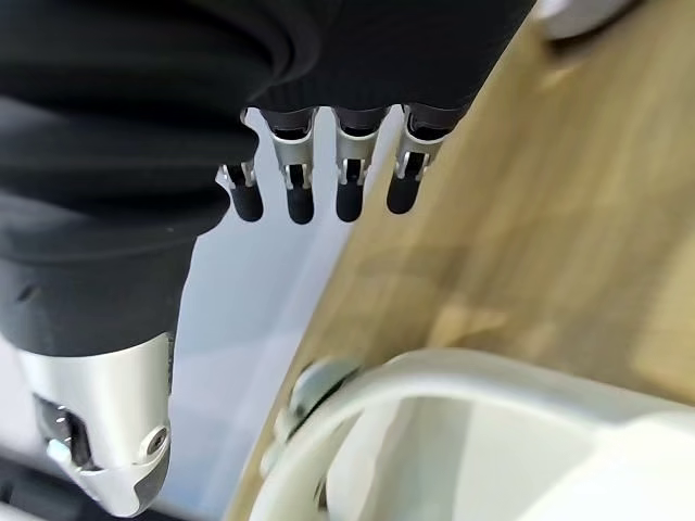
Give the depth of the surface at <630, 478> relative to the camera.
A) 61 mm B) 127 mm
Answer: B
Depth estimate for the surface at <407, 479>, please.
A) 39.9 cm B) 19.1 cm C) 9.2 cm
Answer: B
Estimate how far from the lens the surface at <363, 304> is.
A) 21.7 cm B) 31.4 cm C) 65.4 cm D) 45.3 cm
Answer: A
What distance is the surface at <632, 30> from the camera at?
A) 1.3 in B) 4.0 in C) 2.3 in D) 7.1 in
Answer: D
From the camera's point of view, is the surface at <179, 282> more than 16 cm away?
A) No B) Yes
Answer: A
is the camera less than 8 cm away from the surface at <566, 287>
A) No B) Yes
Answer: A
